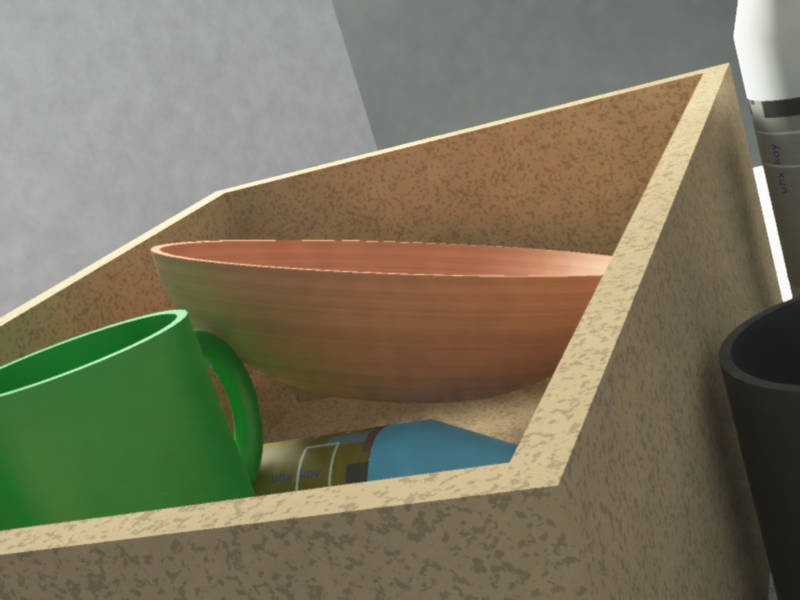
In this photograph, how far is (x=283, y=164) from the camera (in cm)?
378.9

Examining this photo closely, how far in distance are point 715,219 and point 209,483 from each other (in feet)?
0.592

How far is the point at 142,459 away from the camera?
326mm

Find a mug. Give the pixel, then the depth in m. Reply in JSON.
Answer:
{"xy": [125, 424], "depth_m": 0.323}

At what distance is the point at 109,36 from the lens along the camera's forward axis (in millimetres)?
3352

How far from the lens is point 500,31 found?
0.854 meters

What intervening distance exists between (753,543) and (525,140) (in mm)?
254

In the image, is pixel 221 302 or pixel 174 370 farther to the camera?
pixel 221 302

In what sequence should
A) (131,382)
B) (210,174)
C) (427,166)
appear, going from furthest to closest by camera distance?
(210,174), (427,166), (131,382)

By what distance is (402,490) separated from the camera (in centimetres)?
19.4

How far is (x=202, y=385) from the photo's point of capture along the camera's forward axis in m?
0.347

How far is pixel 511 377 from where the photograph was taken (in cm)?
40.5

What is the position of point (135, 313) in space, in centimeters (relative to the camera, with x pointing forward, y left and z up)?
(51.6, 11.3, -0.6)

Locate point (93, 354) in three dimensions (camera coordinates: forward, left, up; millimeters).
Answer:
(388, 99, -18)

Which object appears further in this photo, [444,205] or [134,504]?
[444,205]

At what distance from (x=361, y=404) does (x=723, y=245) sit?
0.251m

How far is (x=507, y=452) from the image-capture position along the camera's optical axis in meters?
0.392

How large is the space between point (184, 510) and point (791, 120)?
30.0 centimetres
